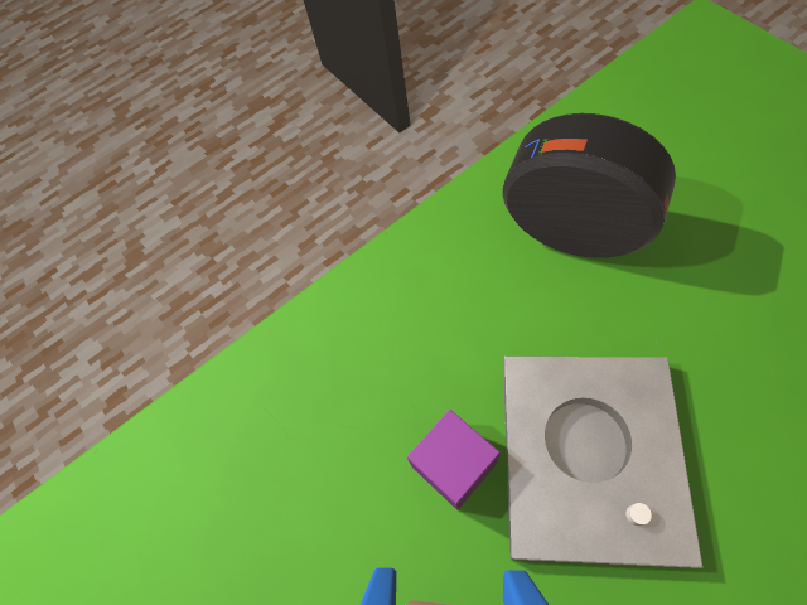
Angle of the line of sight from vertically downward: 26°
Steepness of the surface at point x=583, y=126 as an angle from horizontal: 14°
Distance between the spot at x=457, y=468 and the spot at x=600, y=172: 15.4 centimeters
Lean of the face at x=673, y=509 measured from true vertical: 90°
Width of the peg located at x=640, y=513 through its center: 0.9 centimeters
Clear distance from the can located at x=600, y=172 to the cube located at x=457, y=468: 11.9 centimeters
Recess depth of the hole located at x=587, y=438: 1.2 centimeters
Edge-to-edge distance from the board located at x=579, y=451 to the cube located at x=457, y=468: 0.5 centimeters
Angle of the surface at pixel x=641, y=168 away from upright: 60°
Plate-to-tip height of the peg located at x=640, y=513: 0.7 centimeters
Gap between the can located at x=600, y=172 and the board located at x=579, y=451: 5.8 centimeters
